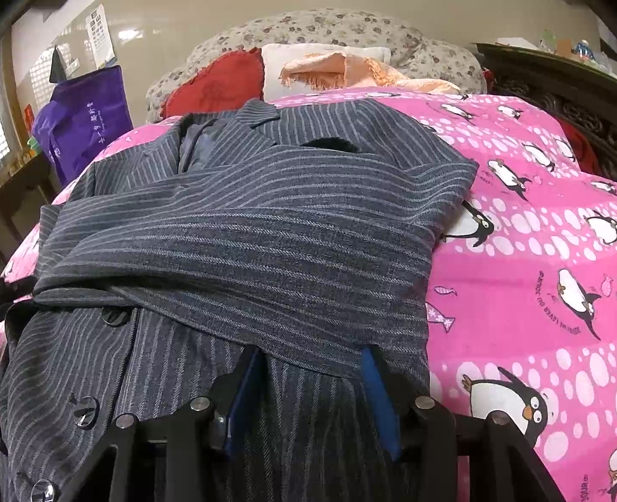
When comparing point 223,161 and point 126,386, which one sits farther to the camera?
point 223,161

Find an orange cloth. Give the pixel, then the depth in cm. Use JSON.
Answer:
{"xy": [339, 71], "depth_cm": 56.4}

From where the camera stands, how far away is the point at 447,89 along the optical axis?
1.570 ft

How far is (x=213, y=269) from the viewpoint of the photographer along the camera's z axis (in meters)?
0.114

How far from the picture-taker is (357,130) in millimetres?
197

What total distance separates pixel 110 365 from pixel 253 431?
0.304 feet

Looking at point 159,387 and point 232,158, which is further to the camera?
point 232,158

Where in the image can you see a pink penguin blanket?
(539, 249)

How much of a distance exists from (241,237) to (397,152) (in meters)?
0.130

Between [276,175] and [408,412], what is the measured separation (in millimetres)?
144

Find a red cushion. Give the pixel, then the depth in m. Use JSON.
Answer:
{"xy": [215, 86], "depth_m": 0.700}

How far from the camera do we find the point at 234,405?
0.069m

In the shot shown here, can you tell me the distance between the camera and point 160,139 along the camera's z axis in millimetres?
285

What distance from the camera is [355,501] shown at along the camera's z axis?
6.4 centimetres

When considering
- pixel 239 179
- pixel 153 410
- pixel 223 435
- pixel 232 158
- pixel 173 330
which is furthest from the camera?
pixel 232 158

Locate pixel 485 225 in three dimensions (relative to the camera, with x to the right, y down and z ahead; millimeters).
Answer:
(127, -23, 160)

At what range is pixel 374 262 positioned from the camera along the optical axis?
11.5 cm

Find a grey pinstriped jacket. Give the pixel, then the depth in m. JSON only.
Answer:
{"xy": [236, 249], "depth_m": 0.114}

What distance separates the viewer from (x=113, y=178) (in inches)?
10.88

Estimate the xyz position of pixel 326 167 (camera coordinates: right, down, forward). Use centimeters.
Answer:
(1.1, -5.0, 15.2)

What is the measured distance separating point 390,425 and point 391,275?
6.7 centimetres
